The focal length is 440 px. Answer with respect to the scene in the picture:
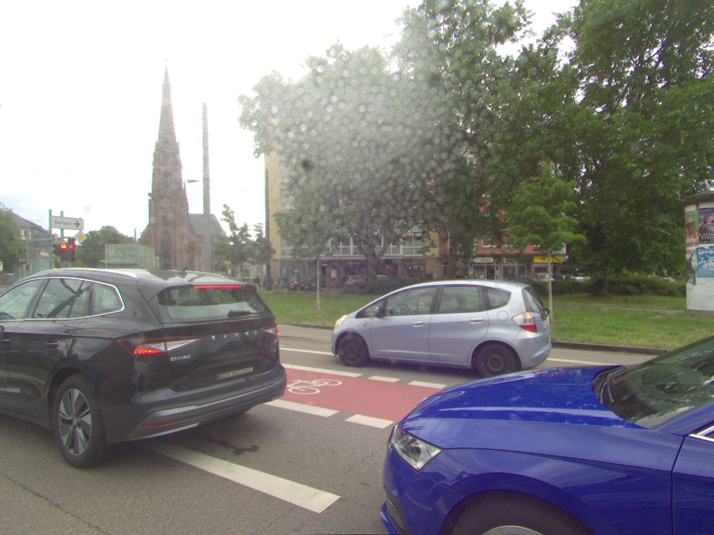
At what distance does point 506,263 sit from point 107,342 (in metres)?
51.8

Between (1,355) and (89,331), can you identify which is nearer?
(89,331)

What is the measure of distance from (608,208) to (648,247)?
15.6 ft

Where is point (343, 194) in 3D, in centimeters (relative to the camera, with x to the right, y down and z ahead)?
(-123, -658, 4097)

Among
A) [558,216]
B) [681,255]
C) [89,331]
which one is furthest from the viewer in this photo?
[681,255]

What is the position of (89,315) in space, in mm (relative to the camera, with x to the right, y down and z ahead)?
(-2282, 398, 3737)

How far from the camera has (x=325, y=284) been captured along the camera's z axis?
172 feet

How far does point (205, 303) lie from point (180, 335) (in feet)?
1.51

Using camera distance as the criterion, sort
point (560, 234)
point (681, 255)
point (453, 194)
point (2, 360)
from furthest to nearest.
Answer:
point (453, 194) → point (681, 255) → point (560, 234) → point (2, 360)

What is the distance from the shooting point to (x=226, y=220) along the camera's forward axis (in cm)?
2861

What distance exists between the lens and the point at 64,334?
3.69 metres

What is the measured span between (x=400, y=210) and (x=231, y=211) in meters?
11.0

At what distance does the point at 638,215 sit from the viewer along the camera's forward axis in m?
27.5

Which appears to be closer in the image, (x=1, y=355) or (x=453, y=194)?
(x=1, y=355)

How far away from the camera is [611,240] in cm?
2385

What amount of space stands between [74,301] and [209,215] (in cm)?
1997

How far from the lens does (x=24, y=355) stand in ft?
13.2

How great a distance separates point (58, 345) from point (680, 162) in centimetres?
2305

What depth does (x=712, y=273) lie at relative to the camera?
584 inches

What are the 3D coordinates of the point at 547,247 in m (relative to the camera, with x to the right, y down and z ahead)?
(5.96, -0.59, 13.71)

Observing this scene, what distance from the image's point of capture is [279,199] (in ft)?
168

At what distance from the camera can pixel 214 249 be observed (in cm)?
2770

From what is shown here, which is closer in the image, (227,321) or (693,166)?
(227,321)
